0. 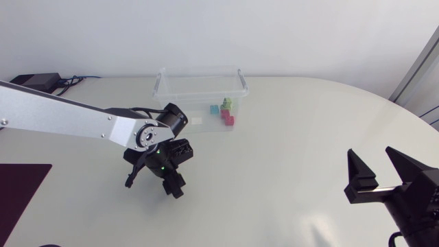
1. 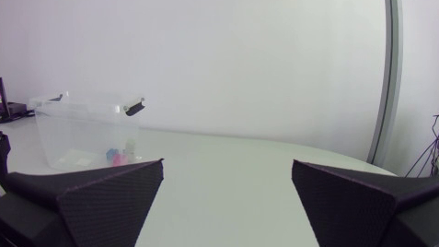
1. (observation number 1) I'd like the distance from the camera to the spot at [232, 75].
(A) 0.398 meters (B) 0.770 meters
B
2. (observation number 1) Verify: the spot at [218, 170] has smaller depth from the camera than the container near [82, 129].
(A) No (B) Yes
A
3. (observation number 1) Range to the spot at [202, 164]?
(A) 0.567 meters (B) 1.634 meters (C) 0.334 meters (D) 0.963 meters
A
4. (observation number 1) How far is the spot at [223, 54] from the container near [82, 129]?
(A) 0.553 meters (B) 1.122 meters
A
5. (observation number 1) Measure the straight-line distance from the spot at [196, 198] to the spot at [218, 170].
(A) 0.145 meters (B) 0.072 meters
A
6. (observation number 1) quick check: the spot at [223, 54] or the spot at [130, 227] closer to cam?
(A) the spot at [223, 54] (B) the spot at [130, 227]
B
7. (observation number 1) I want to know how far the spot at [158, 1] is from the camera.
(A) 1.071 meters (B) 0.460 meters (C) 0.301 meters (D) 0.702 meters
D
